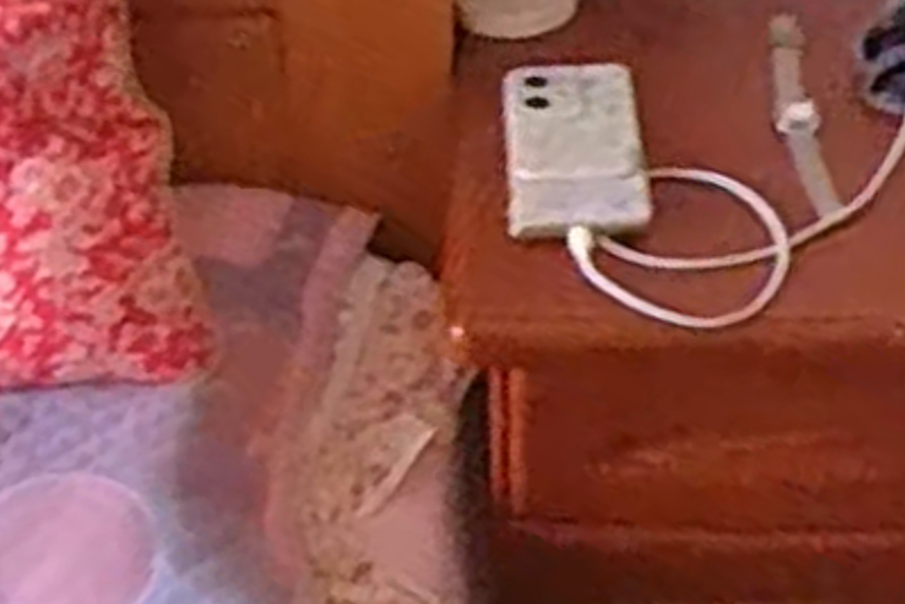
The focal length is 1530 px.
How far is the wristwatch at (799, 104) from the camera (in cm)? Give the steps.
Edges: (773, 16), (820, 216)
True span: about 12.5 cm
Span in pixels = sqrt((820 - 773)^2 + (216 - 16)^2) = 205 px
Distance from the camera = focal length * true span / span in pixels = 1530 * 12.5 / 205 = 93.3 cm
